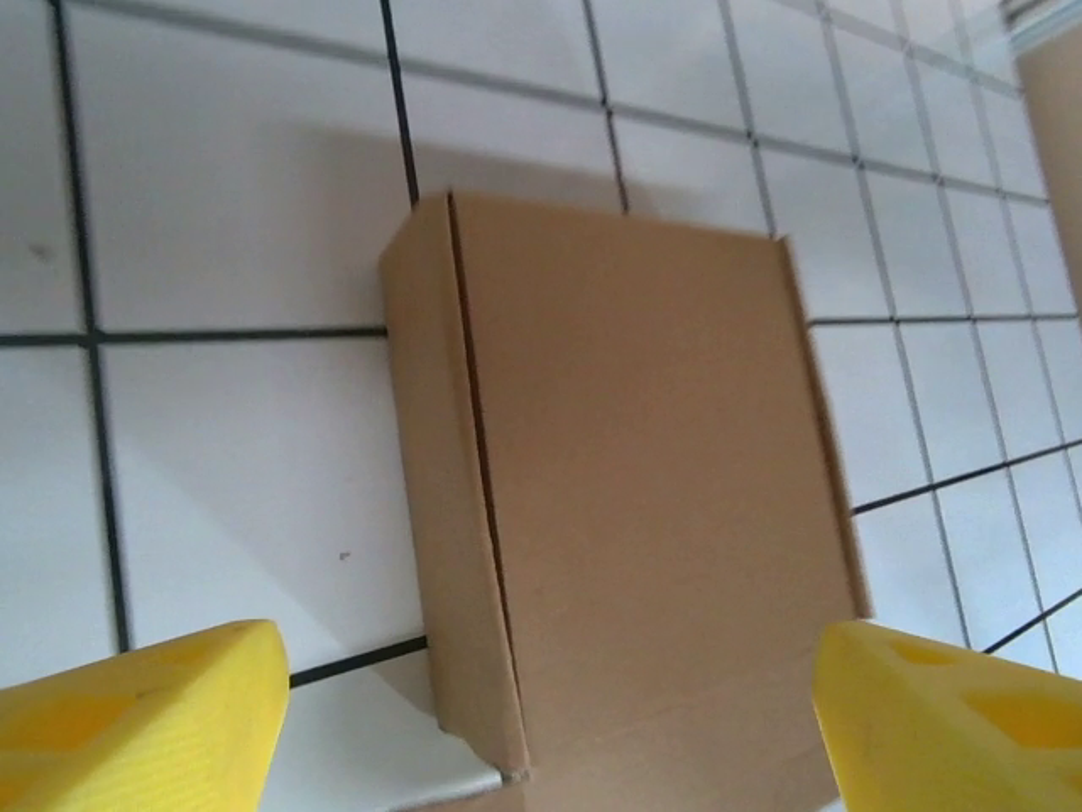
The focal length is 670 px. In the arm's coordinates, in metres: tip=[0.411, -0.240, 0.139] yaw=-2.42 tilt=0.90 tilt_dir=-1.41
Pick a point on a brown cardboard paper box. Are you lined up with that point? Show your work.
Brown cardboard paper box: at (636, 559)
Going straight down, the gripper lands at: (309, 621)
Error right in the picture ~ 0.079 m
Error up in the picture ~ 0.017 m
Picture right, in the arm's axes = (cos(yaw), sin(yaw)) = (cos(-2.42), sin(-2.42)) = (-0.751, -0.661)
Picture up, in the arm's axes = (-sin(yaw), cos(yaw)) = (0.661, -0.751)
Move = error right * picture right + error up * picture up = 0.079 * (-0.751, -0.661) + 0.017 * (0.661, -0.751) = (-0.048, -0.065) m
Goal = tip + move = (0.411, -0.240) + (-0.048, -0.065) = (0.363, -0.305) m
Distance to move = sqrt((-0.048)**2 + (-0.065)**2) = 0.081 m
Lined up (within 0.02 m)? 0.081 >= 0.02, so no
